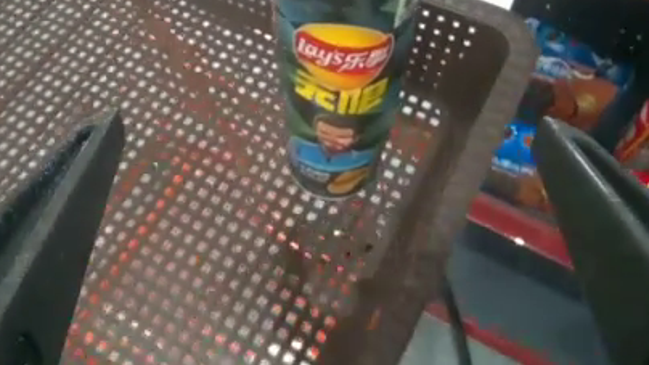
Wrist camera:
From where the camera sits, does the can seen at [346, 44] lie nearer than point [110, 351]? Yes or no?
Yes.
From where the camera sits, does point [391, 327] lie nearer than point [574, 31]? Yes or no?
Yes.
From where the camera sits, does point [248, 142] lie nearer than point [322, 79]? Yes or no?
No.
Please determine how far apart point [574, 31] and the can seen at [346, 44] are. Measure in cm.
53 cm.
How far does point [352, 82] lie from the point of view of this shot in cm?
25 cm.
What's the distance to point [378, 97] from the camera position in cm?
27 cm.
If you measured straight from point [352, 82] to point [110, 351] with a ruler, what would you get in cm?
24 cm.
